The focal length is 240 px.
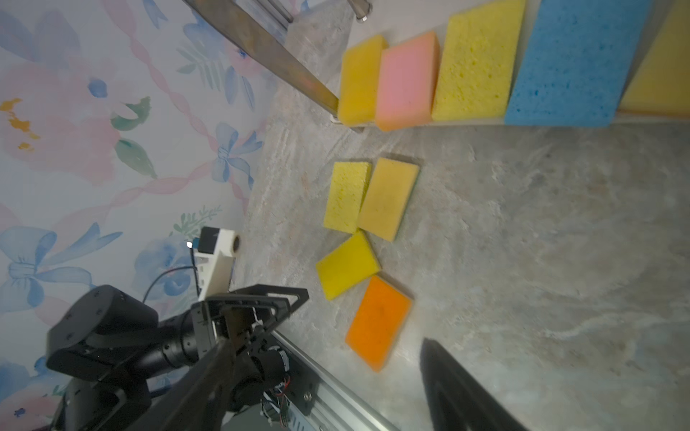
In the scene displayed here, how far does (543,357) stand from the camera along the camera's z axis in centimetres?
26.5

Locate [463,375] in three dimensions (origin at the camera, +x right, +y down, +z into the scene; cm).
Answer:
(4.0, 4.3, 7.0)

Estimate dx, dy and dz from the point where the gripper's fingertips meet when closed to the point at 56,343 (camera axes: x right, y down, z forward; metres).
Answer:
(-0.241, 0.057, 0.121)

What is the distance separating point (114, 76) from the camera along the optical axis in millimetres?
457

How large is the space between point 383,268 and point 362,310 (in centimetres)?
7.0

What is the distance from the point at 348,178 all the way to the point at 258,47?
236 millimetres

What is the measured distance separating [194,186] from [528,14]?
2.151 feet

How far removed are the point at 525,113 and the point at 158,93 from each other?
63.6 centimetres

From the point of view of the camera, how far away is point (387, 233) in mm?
379

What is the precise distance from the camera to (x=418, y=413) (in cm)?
33.3

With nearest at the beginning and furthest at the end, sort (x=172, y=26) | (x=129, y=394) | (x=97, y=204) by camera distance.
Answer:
1. (x=129, y=394)
2. (x=97, y=204)
3. (x=172, y=26)

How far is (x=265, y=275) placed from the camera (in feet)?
1.89

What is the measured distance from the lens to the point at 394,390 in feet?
1.18

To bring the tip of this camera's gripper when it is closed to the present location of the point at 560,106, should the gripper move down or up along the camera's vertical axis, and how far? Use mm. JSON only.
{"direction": "up", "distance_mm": 145}

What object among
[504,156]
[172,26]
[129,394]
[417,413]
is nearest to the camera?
[129,394]

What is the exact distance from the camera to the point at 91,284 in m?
0.49

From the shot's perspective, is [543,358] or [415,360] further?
[415,360]

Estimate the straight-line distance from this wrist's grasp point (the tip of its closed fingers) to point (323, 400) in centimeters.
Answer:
42.2

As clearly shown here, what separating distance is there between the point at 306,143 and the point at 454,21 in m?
0.34

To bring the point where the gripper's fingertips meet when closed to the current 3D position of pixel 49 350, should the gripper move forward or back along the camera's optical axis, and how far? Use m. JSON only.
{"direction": "forward", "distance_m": 0.119}

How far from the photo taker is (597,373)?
0.24 m

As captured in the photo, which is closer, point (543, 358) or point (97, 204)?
point (543, 358)

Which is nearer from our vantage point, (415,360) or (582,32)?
(582,32)

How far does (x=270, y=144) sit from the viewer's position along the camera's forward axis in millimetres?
636

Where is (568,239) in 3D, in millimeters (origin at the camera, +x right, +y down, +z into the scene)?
(267, 25, 265)

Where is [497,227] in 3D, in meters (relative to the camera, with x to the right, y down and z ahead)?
(0.218, 0.015, 0.307)

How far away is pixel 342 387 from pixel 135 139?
1.969 feet
